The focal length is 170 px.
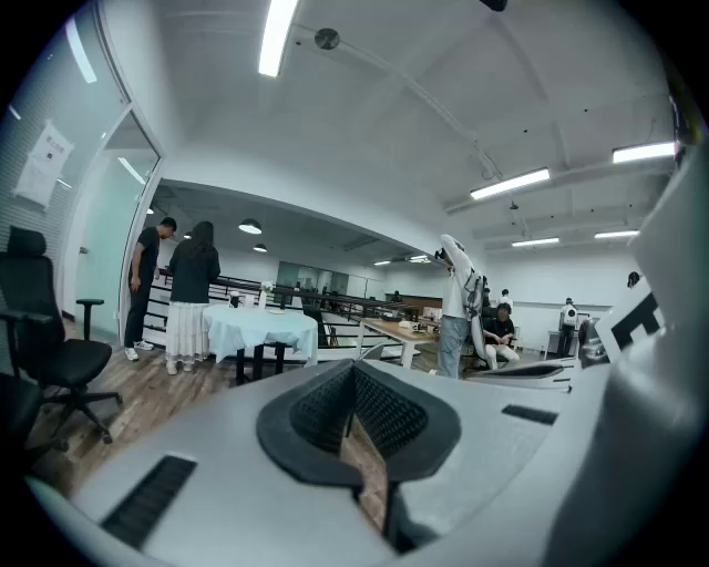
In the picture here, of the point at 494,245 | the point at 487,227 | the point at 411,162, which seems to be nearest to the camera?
the point at 411,162

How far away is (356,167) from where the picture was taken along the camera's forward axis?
2.602 metres

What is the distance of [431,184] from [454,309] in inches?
122.11

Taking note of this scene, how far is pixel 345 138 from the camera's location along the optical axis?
7.872 ft

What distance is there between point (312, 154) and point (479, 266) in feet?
18.905

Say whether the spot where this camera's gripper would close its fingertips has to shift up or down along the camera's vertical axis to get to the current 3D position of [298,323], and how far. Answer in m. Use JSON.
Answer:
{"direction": "down", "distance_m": 0.302}

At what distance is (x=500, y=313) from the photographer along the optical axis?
2060mm

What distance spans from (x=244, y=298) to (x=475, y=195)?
11.418 feet

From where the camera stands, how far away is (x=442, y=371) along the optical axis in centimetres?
139.5

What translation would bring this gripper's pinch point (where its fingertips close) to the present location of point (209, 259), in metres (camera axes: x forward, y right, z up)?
(1.225, -1.395, 0.273)

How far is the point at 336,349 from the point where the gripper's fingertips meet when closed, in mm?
2750

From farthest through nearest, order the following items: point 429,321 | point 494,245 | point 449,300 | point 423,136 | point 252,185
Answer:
point 494,245
point 429,321
point 423,136
point 252,185
point 449,300

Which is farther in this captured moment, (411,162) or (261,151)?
(411,162)

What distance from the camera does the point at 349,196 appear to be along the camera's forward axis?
8.341 ft

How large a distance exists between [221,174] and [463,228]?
5.733 meters

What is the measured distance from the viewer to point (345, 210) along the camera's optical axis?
249.5cm

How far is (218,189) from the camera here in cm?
169.2

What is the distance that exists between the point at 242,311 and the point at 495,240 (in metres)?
6.662

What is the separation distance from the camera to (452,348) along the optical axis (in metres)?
1.383

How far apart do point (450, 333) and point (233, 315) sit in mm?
1906

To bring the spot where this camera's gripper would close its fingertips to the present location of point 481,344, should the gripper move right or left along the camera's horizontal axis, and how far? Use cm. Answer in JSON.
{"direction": "right", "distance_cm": 127.8}

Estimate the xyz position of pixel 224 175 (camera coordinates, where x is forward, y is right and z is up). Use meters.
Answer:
(1.655, -1.681, 1.407)

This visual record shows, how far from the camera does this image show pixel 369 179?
8.962ft

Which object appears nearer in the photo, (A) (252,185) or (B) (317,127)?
(A) (252,185)

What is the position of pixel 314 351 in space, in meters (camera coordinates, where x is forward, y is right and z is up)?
(1.389, -0.335, -0.615)

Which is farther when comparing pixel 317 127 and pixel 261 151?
pixel 317 127

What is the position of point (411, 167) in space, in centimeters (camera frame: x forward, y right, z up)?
(285.9, 119.1, 229.6)
